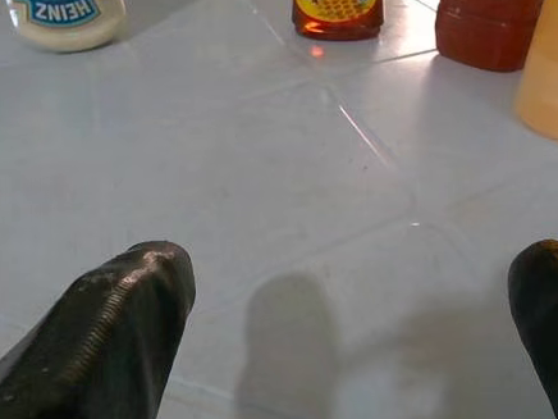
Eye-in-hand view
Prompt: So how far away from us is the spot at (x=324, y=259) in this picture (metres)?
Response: 0.178m.

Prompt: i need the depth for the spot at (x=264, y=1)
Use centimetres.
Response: 38.8cm.

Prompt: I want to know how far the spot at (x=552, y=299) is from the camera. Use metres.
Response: 0.084m.

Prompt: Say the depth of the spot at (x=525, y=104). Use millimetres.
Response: 238mm.

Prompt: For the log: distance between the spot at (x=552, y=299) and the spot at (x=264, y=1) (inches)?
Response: 13.7in.

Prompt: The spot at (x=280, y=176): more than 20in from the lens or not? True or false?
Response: False.

